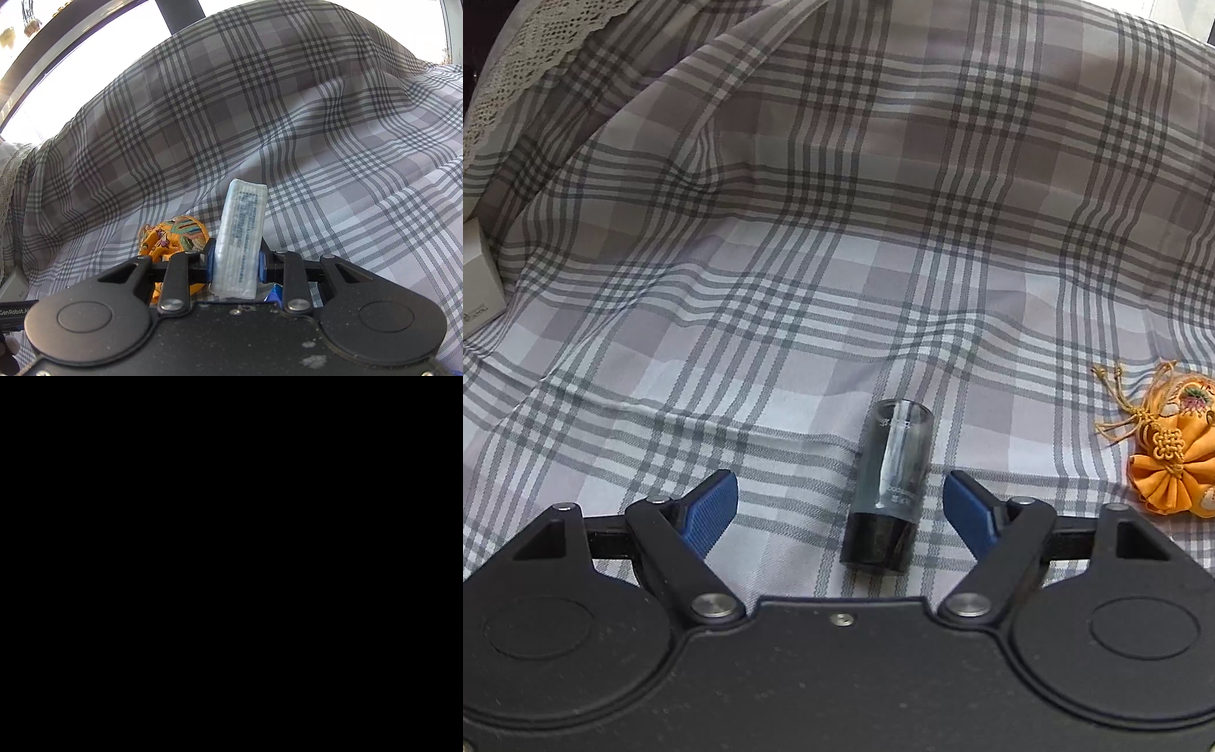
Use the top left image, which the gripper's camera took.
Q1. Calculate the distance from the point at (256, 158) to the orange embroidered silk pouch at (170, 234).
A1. The real-world distance between the point at (256, 158) and the orange embroidered silk pouch at (170, 234) is approximately 12.9 centimeters.

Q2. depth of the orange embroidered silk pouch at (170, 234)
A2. From the viewpoint of this photo, the orange embroidered silk pouch at (170, 234) is 17.3 centimeters away.

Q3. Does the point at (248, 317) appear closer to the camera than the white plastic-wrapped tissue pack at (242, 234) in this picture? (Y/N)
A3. Y.

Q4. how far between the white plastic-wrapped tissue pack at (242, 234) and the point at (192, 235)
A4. Between the white plastic-wrapped tissue pack at (242, 234) and the point at (192, 235), the distance is 7.4 centimeters.

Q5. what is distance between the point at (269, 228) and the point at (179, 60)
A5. The distance of the point at (269, 228) from the point at (179, 60) is about 24.3 centimeters.

